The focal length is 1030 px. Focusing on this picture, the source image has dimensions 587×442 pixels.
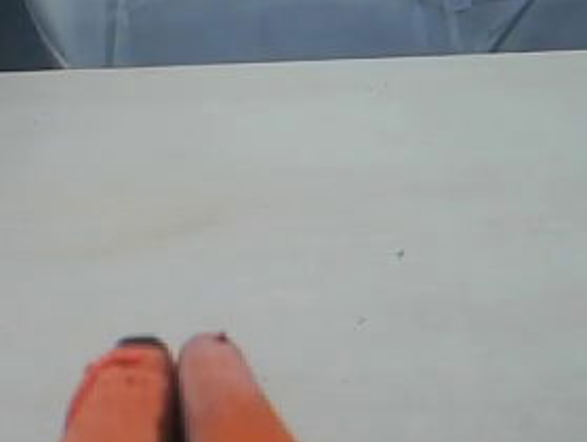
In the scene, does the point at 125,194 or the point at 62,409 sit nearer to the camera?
the point at 62,409

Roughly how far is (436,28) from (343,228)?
33.0 centimetres

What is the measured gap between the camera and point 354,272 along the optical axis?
49.2cm

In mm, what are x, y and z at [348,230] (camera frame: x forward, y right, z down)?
(521, 27, 4)

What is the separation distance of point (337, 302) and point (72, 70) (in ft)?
1.036

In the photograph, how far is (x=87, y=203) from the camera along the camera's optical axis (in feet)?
1.797

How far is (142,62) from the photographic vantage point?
30.70 inches

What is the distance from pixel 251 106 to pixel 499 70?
0.537 ft

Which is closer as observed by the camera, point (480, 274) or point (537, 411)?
point (537, 411)

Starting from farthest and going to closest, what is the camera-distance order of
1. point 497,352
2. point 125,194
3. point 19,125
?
point 19,125, point 125,194, point 497,352

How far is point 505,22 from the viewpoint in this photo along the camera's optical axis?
2.636ft

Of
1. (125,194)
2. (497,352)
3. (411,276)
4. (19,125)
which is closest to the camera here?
(497,352)

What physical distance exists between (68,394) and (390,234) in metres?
0.181

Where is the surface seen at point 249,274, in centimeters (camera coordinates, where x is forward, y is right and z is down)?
(49.0, -2.1, 2.5)

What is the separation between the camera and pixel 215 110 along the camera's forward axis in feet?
2.097

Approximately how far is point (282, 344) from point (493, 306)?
9.4 centimetres

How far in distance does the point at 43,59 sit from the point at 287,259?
1.291ft

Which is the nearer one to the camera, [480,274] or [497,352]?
[497,352]

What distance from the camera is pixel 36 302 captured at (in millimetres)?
471

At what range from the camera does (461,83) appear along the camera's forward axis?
0.668m

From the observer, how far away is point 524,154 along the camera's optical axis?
1.921 feet

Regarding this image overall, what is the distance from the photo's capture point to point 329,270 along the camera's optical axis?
492 mm

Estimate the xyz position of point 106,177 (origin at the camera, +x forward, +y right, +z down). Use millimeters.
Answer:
(569, -104, -24)
